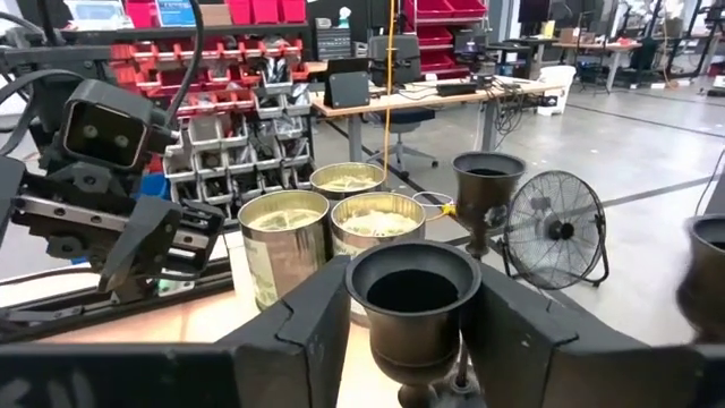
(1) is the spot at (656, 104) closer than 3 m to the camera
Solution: no
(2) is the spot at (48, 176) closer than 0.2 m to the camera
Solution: no
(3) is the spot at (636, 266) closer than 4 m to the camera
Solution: yes
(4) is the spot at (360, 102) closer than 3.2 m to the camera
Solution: yes
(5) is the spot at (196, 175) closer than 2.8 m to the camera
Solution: yes
